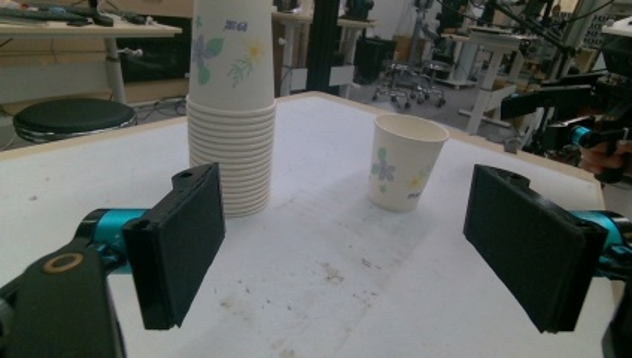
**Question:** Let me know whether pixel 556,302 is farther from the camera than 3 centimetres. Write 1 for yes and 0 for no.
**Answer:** 1

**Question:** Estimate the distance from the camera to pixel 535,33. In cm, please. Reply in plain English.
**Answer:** Approximately 136.1 centimetres.

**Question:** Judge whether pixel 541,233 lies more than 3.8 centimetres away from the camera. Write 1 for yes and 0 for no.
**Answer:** 1

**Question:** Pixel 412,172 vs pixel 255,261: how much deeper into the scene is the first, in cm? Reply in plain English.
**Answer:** Just about 6.0 centimetres.

